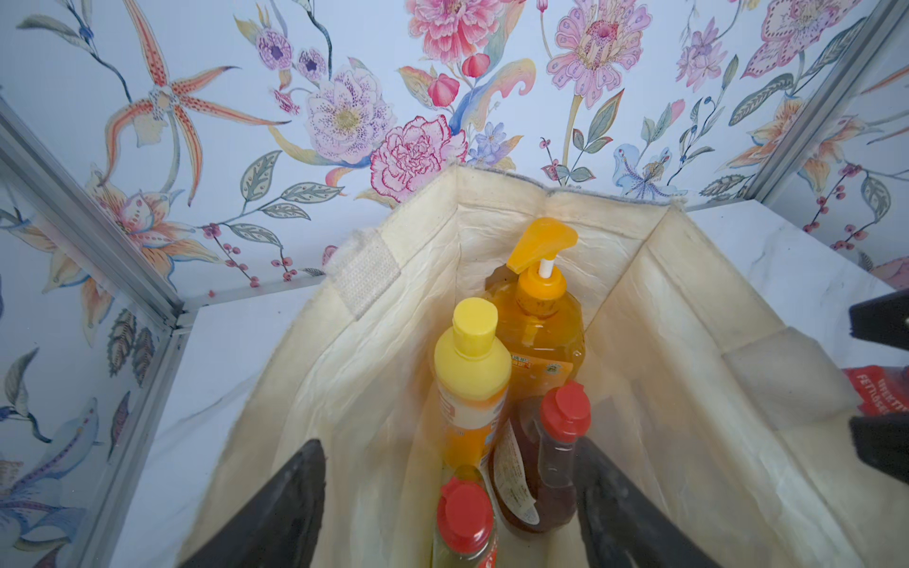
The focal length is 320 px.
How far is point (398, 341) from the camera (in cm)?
20.9
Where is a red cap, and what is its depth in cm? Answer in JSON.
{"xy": [566, 403], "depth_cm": 19.1}
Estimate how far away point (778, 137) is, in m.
0.645
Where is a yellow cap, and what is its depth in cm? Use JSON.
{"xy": [475, 320], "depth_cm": 18.8}
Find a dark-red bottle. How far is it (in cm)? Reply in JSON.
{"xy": [531, 464], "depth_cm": 22.6}
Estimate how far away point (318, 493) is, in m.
0.090
